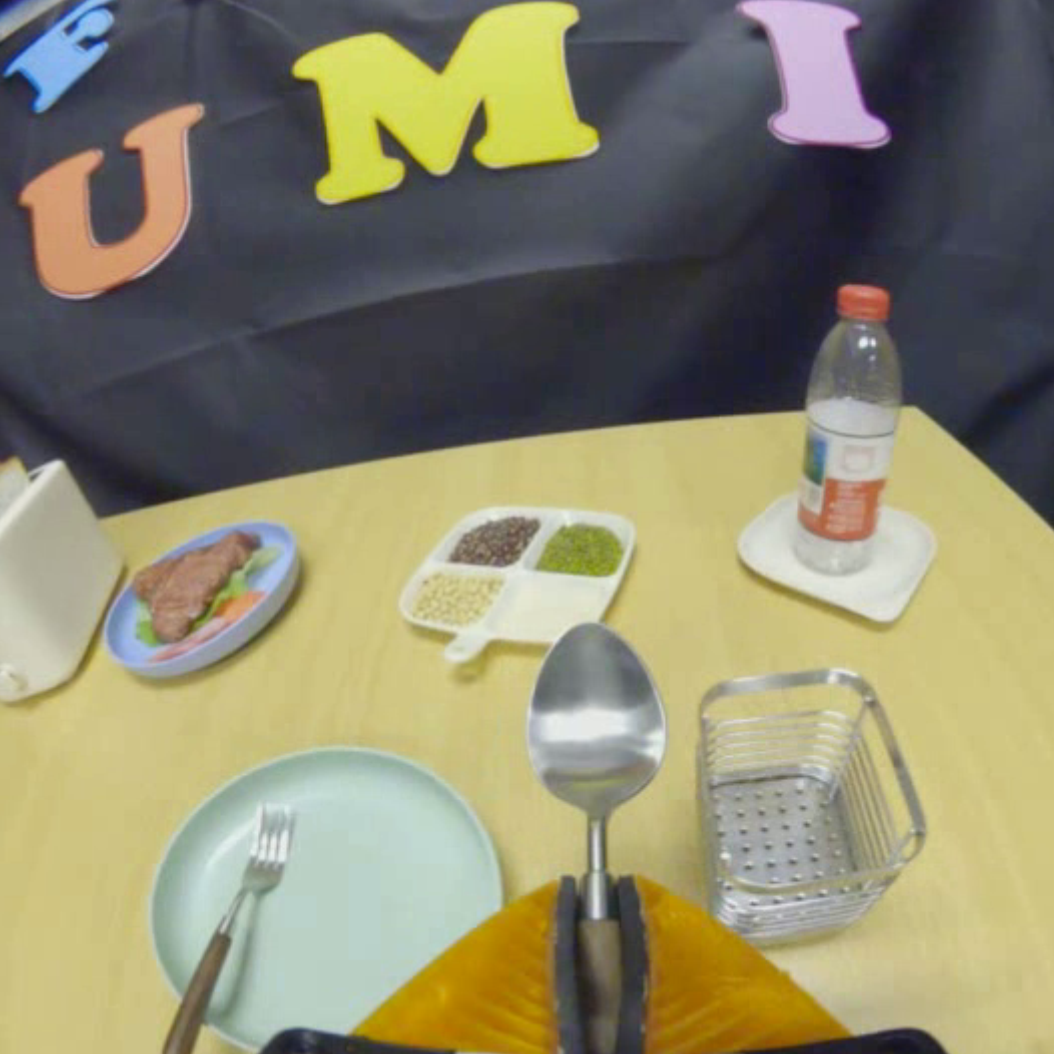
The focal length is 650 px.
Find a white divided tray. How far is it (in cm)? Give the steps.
Location: (519, 572)
Opposite edges: (400, 600), (631, 553)
Size in the image = √((631 − 400)² + (600 − 553)²) = 236 px
Real size ≈ 17.9 cm
Depth = focal length × real size ÷ size in the image = 650 × 17.9 ÷ 236 = 49.3 cm
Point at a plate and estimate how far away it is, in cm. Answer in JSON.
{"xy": [385, 852], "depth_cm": 29.8}
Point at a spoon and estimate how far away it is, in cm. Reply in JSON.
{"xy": [594, 736], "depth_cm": 16.8}
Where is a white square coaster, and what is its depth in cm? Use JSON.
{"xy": [884, 576], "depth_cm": 44.7}
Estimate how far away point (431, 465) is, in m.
0.674
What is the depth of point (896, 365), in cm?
35.5
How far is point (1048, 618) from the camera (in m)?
0.403
